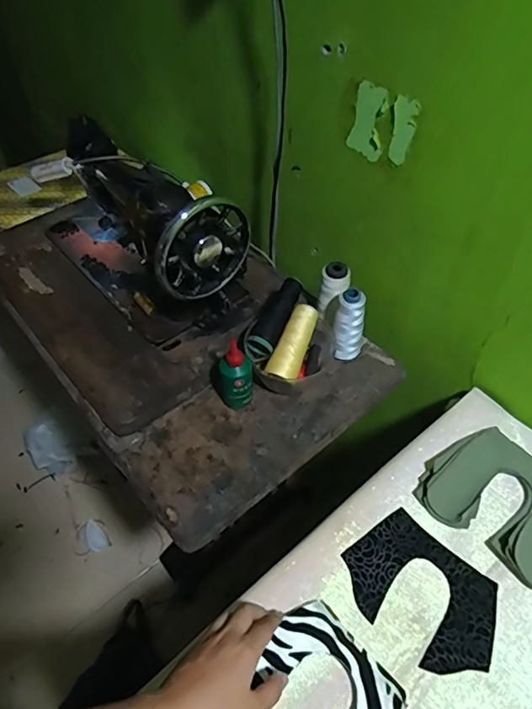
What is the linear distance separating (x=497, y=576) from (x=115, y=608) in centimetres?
94.6

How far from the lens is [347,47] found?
0.58 metres

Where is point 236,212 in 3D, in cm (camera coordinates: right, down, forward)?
(-3.7, -17.4, 61.8)

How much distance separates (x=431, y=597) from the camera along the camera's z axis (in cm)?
52.2

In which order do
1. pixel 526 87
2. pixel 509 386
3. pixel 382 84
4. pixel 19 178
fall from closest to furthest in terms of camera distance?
pixel 526 87 < pixel 382 84 < pixel 509 386 < pixel 19 178

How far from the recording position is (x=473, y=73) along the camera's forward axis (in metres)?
0.48

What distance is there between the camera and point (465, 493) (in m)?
0.56

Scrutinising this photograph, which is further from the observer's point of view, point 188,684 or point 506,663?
point 506,663

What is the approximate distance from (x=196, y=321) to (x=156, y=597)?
30.45 inches

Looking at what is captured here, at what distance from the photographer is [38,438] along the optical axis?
51.49 inches

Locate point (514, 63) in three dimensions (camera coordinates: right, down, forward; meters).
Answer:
(0.221, -0.258, 0.447)

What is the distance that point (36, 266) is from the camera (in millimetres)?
837

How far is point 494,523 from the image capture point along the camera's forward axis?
0.56 meters

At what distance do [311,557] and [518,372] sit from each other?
1.117 feet

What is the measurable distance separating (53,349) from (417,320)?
1.702ft

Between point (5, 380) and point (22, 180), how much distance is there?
0.84m

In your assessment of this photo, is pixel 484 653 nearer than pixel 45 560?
Yes

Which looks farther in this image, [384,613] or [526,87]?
[384,613]

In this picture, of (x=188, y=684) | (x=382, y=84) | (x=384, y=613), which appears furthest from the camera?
(x=382, y=84)

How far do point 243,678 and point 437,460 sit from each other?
318mm

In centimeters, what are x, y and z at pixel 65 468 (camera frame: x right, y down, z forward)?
(-54.1, 30.7, 135.8)

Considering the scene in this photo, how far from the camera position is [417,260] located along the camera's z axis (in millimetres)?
662

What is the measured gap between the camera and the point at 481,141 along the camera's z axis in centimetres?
51.1
